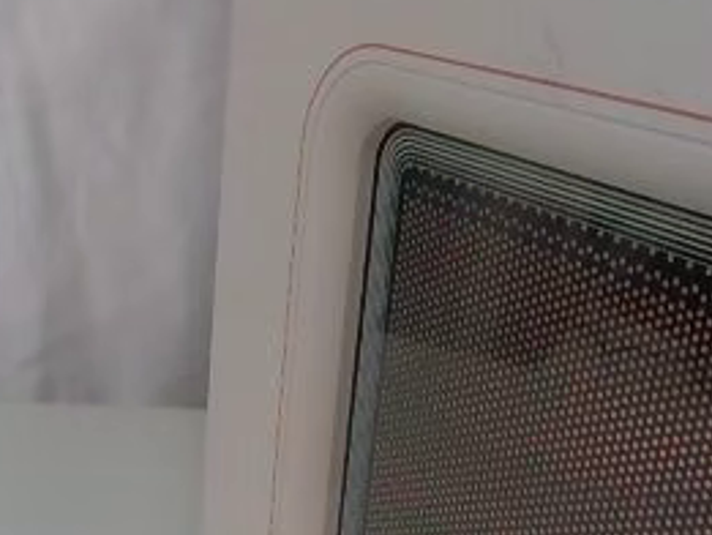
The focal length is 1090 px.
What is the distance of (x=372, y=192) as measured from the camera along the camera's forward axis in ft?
0.804

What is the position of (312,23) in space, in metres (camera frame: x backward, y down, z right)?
(-0.250, -0.055, -0.009)

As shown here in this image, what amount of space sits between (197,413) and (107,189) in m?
0.136

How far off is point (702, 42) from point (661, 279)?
0.138 feet

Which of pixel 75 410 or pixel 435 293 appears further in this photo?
pixel 75 410

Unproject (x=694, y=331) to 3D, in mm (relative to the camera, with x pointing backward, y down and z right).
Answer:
(-182, 11, 58)

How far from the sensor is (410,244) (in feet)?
0.781

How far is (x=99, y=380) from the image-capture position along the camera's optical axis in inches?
24.92

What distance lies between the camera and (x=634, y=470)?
0.195 meters

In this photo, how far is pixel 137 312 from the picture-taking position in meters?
0.624

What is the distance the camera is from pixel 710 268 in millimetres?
177

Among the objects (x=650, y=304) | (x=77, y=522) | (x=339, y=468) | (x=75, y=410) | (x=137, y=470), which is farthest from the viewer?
(x=75, y=410)

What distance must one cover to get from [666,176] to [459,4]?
58 millimetres

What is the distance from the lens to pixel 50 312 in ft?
2.037

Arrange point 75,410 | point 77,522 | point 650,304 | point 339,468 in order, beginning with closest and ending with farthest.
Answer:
point 650,304
point 339,468
point 77,522
point 75,410

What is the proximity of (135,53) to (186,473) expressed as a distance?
0.755ft

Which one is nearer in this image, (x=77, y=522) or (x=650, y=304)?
(x=650, y=304)

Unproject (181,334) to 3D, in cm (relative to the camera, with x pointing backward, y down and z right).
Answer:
(-63.0, 3.9, -9.9)

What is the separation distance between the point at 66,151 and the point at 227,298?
33.8 centimetres

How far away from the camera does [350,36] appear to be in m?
0.239

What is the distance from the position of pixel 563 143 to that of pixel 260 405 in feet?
0.411

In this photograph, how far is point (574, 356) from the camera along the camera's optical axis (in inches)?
8.03
